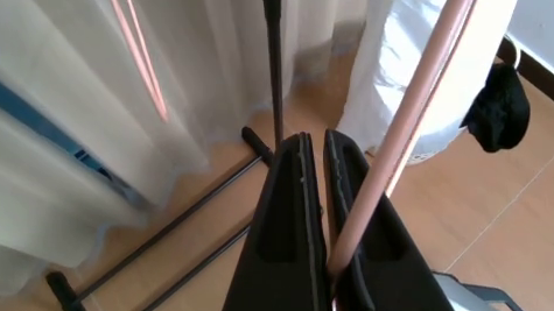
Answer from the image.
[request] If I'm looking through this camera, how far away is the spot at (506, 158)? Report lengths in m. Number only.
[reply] 1.32
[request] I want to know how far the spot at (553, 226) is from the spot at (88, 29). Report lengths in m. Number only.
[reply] 1.42
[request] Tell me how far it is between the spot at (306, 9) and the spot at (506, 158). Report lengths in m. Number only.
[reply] 0.87
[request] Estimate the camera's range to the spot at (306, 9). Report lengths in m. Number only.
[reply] 1.12
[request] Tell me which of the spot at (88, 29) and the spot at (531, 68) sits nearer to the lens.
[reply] spot at (88, 29)
